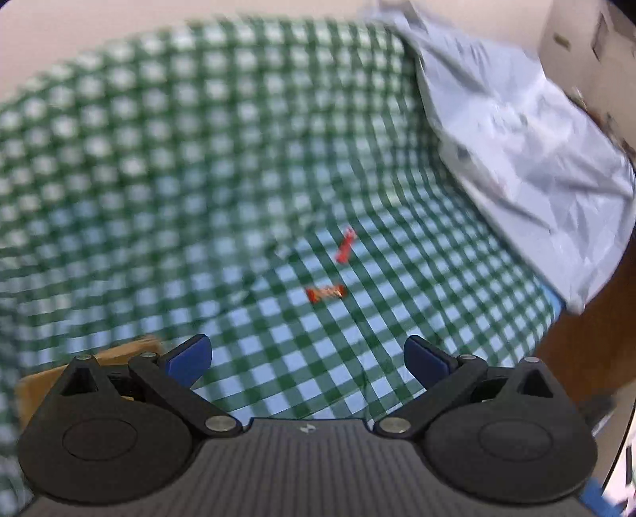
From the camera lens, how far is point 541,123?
65.0 centimetres

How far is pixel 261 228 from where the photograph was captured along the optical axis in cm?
60.0

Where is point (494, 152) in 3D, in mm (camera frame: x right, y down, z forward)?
(561, -345, 721)

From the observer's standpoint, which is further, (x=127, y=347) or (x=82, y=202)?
(x=82, y=202)

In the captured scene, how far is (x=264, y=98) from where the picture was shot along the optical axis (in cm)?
51.4

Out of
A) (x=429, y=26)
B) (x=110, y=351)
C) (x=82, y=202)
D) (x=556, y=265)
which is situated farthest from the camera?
(x=556, y=265)

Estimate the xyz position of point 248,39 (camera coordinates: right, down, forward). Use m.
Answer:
(-0.117, -0.433, 0.435)

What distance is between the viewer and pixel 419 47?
56.4cm

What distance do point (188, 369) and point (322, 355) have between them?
420mm

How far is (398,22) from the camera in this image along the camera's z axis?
545mm

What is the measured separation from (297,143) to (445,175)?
53.4 centimetres

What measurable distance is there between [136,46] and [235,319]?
21.44 inches

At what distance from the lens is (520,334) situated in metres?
0.558

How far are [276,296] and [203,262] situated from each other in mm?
160

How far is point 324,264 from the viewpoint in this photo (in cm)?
62.3

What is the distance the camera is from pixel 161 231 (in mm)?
492

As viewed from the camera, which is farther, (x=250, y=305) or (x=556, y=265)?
(x=556, y=265)

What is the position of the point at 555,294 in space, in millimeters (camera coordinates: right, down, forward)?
(717, 83, 637)

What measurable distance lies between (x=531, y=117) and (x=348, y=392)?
0.978 meters

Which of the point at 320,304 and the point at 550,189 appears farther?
the point at 550,189

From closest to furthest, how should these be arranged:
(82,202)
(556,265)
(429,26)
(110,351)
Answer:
(110,351), (82,202), (429,26), (556,265)

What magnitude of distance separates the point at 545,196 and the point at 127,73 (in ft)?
3.832

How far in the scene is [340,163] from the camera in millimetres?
656
